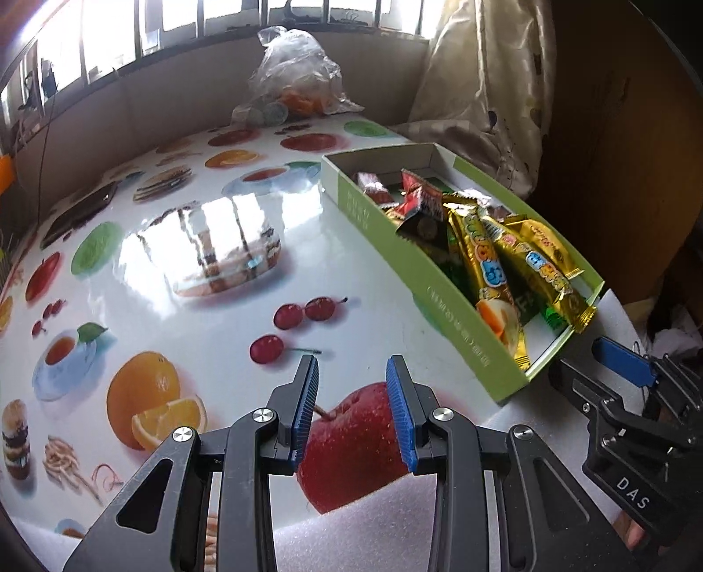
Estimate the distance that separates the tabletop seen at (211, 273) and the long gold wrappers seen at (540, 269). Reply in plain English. Going straight from the tabletop seen at (211, 273) to the long gold wrappers seen at (540, 269) covers 23.3cm.
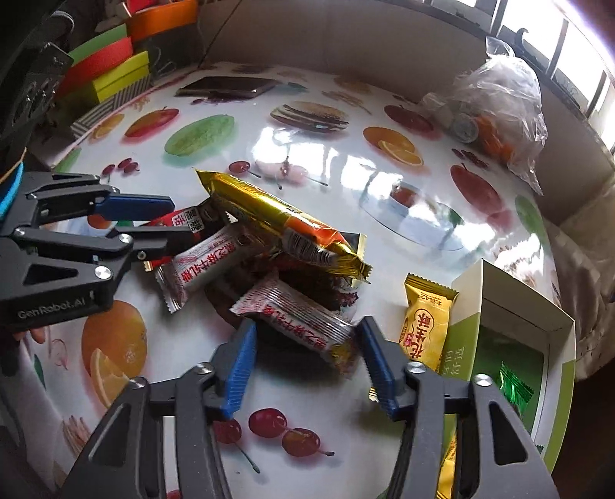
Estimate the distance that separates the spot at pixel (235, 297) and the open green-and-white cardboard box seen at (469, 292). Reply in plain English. Going straight from the spot at pixel (235, 297) to the open green-and-white cardboard box seen at (469, 292) covers 14.1cm.
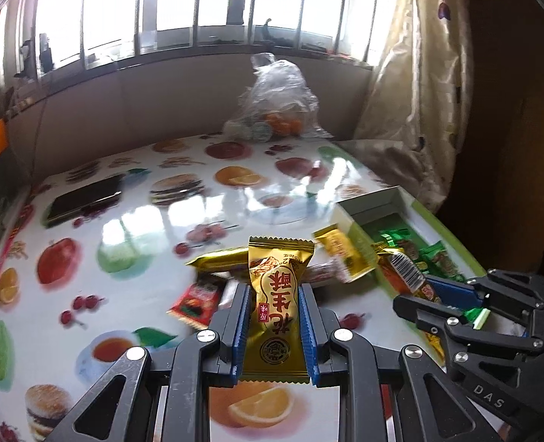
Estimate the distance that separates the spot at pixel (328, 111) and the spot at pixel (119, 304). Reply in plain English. Going straight from the spot at pixel (328, 111) to the spot at pixel (119, 304) covers 72.7cm.
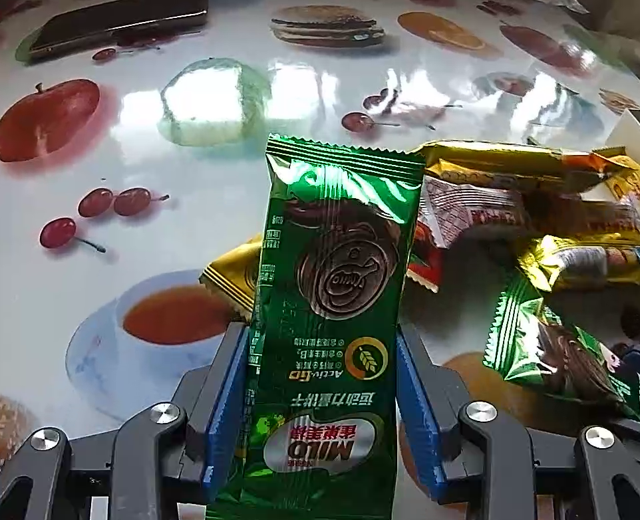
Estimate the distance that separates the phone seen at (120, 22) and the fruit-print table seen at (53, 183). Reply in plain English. Going straight from the phone seen at (120, 22) to the fruit-print table seen at (53, 183) covers 17.6cm.
